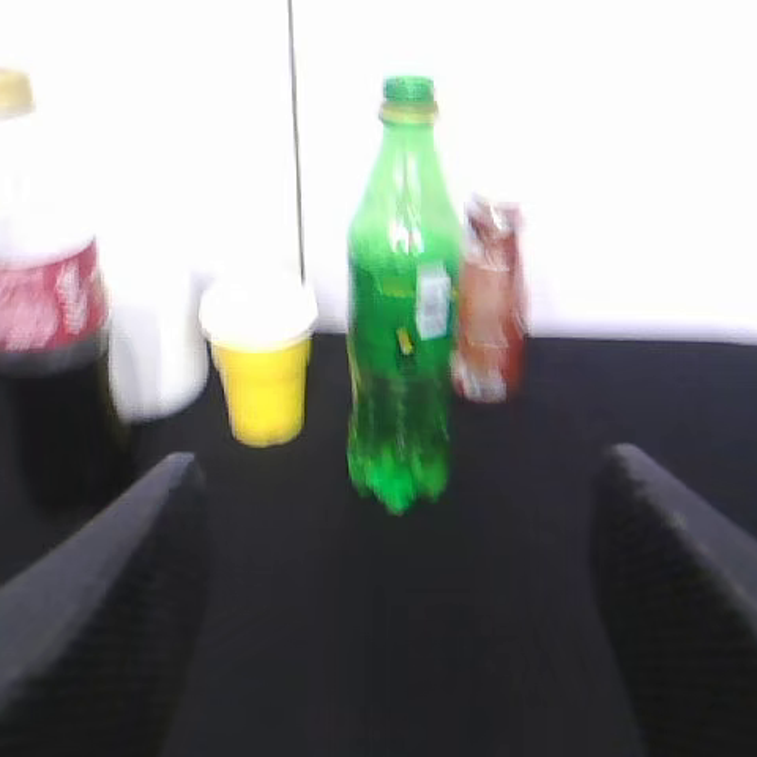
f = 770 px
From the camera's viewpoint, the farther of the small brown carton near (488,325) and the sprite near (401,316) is the small brown carton.
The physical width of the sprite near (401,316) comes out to 5.3cm.
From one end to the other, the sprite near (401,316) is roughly 21.8cm.
